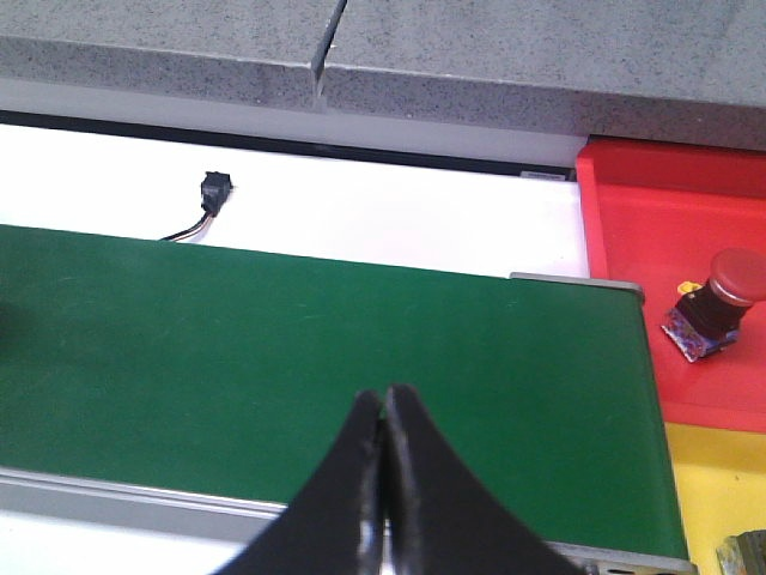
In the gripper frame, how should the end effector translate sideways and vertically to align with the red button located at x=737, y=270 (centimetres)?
Go 20.7 cm right and 5.0 cm down.
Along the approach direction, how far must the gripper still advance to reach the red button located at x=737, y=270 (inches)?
It's 9.2 in.
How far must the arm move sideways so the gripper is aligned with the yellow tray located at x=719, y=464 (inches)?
Maybe 7.7 in right.
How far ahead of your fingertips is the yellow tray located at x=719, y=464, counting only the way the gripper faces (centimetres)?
Approximately 19.1 cm.
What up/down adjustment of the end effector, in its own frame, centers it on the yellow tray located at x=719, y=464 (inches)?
Go 6.1 in down.
